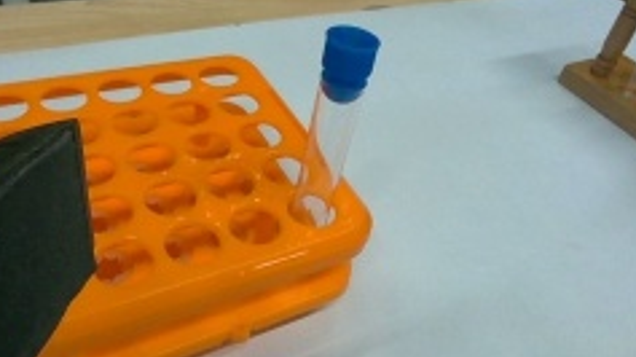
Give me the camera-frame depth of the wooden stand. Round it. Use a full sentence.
From the viewpoint of this photo, the wooden stand is 40 centimeters away.
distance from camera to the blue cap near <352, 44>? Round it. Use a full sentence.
Looking through the camera, the blue cap near <352, 44> is about 17 centimeters away.
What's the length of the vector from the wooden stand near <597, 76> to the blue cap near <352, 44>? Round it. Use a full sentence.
The distance from the wooden stand near <597, 76> to the blue cap near <352, 44> is 30 centimeters.
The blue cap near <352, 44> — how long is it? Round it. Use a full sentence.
The object referred to as the blue cap near <352, 44> is roughly 2 centimeters long.
